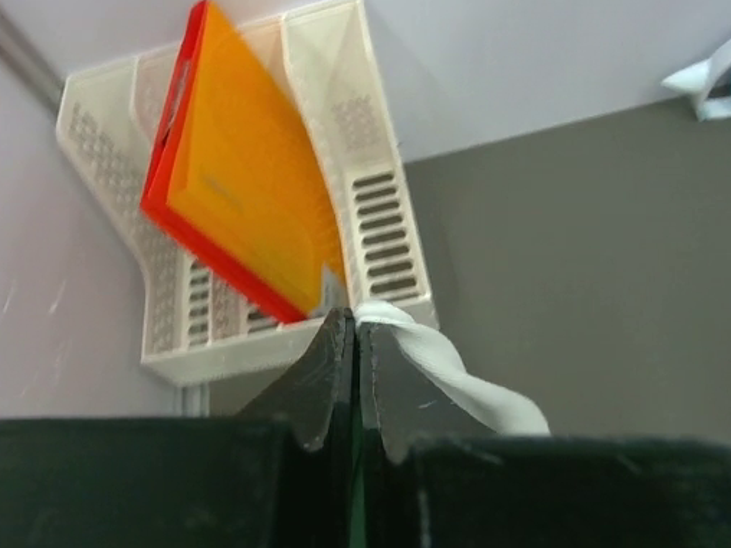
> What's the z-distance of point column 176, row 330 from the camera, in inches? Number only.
27.6
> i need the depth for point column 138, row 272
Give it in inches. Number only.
27.4
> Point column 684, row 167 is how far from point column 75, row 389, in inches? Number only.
28.8
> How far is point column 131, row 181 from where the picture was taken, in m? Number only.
0.662
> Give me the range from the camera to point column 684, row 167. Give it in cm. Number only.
68.9
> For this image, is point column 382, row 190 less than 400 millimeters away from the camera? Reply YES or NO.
NO
